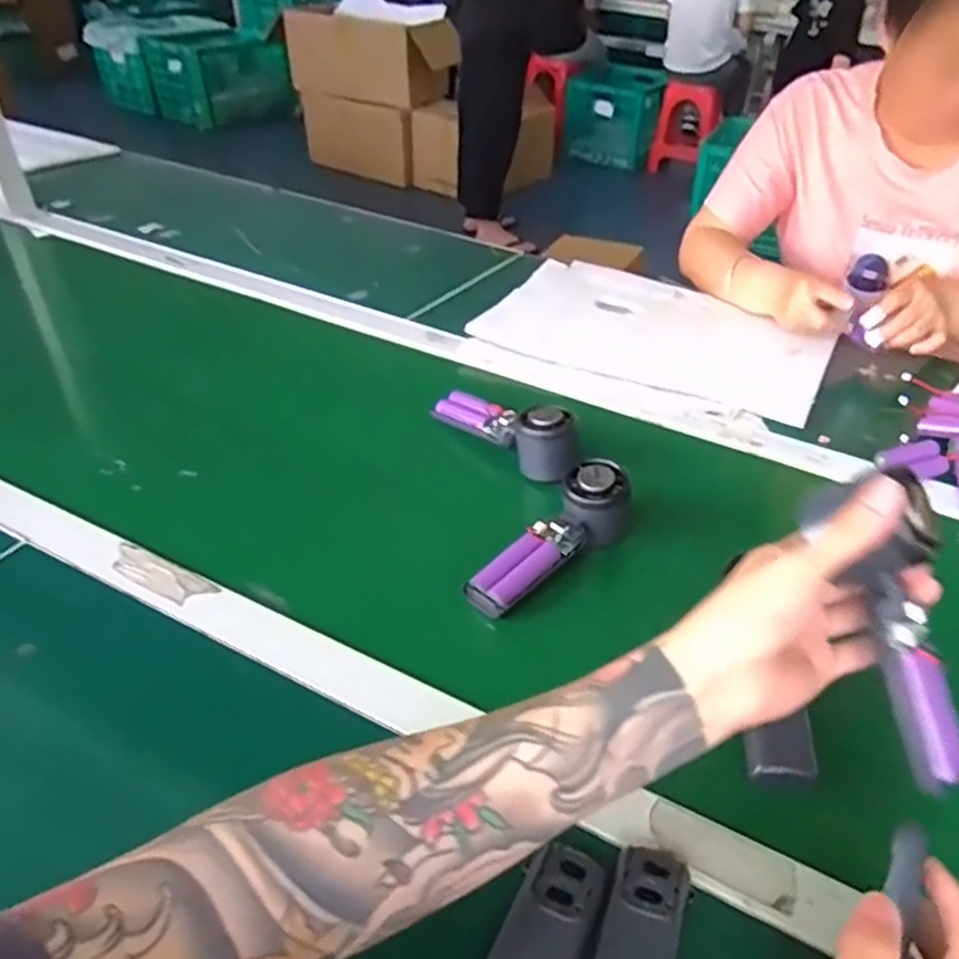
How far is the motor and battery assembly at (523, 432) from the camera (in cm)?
71.7
